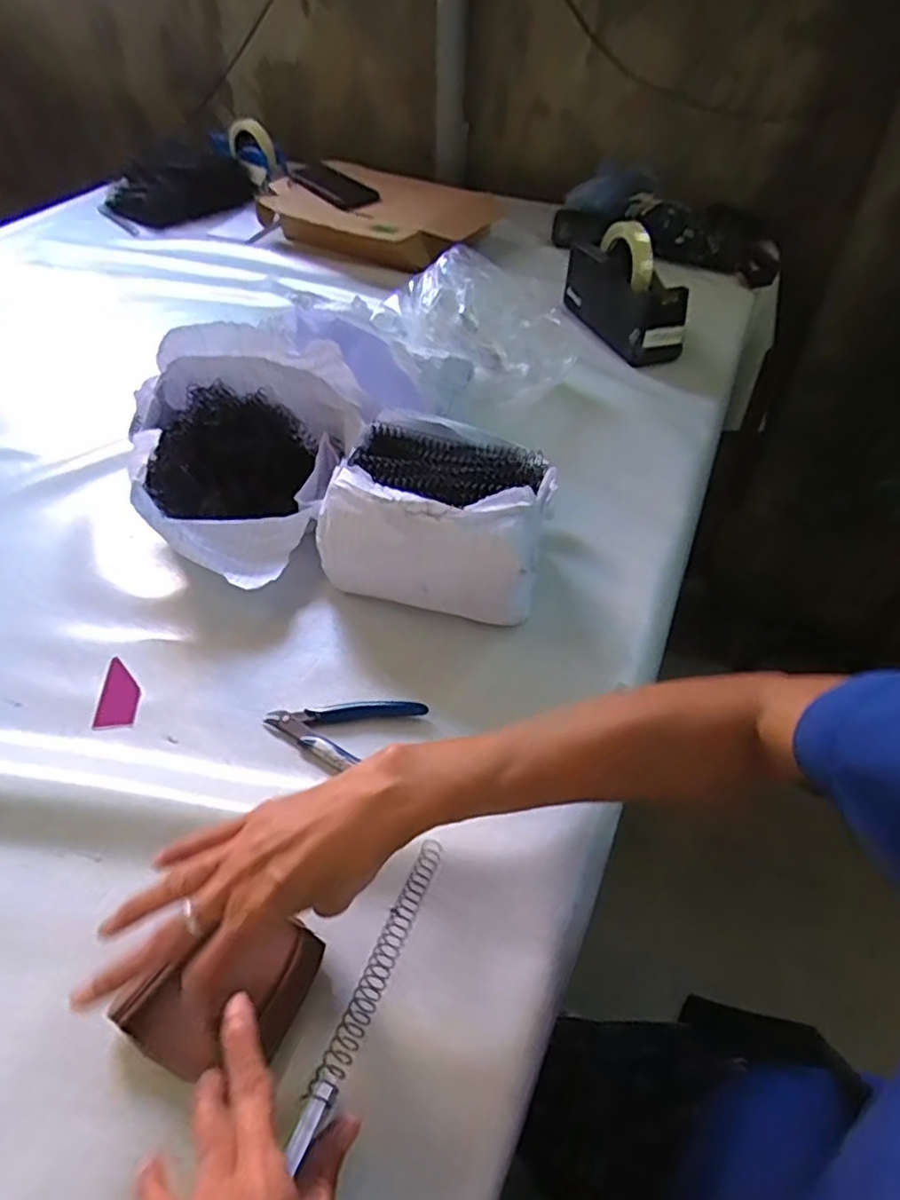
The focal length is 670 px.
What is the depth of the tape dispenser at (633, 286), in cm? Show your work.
Endpoints: (635, 220), (635, 368)
Actual size ≈ 19.7 cm
Apparent size = 368 - 220 = 148 px
Depth = focal length * actual size / apparent size = 670 * 19.7 / 148 = 89.2 cm
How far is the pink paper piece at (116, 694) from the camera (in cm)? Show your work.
Endpoints: (117, 657), (98, 730)
Actual size ≈ 5.9 cm
Apparent size = sqrt((117 - 98)^2 + (730 - 657)^2) = 75 px
Depth = focal length * actual size / apparent size = 670 * 5.9 / 75 = 52.7 cm
